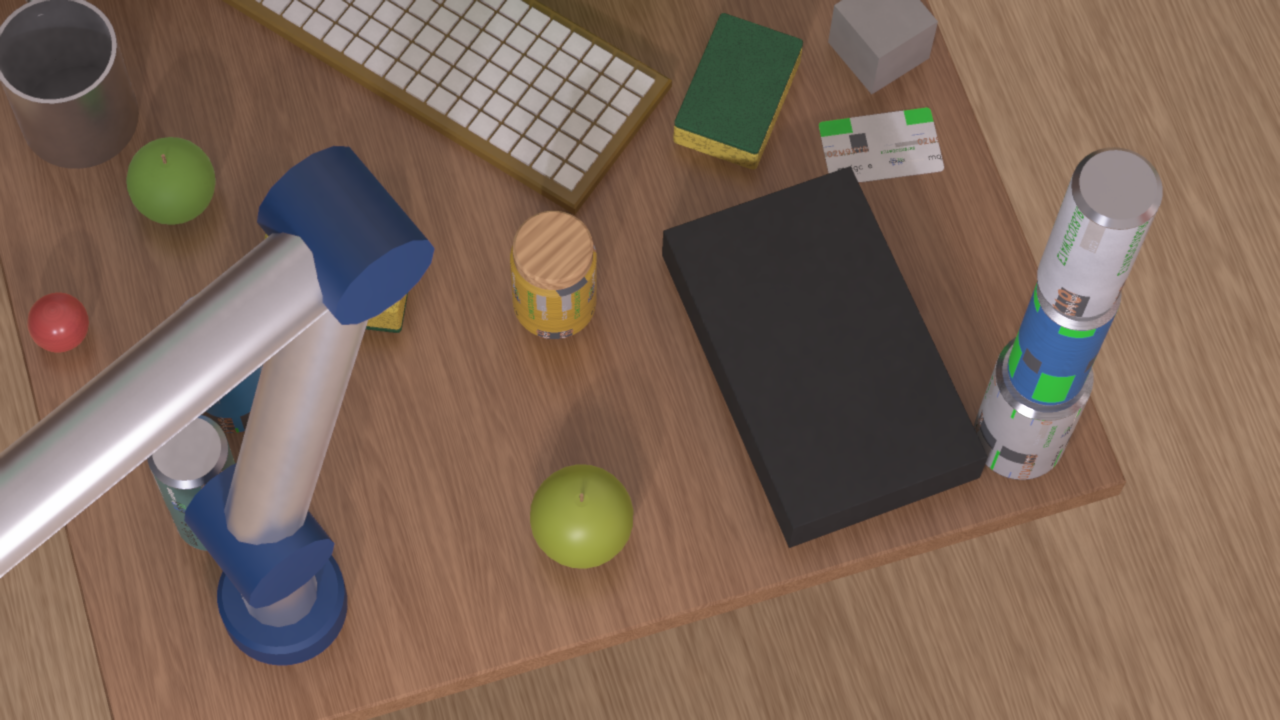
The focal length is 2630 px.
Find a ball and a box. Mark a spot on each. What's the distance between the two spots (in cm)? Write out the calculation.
Ball: at (58, 322), depth ≈ 185.3 cm
Box: at (822, 356), depth ≈ 185.0 cm
Difference across the image ≈ 53.9 cm
Depth difference = 185.3 − 185.0 = 0.3 cm
Straight-line distance = √(difference across the image² + depth difference²) = √(53.9² + 0.3²) = 53.9 cm
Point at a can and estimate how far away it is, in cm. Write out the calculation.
Pixel: (1099, 231)
Edges: (1057, 217), (1140, 248)
Size in the image = √((1140 − 1057)² + (248 − 217)²) = 89 px
Actual size ≈ 5.1 cm
Depth = focal length × actual size ÷ size in the image = 2630 × 5.1 ÷ 89 = 150.7 cm
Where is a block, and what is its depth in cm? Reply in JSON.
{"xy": [882, 38], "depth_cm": 193.8}
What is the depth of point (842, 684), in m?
2.745
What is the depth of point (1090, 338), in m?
1.648
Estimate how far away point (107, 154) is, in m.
1.941
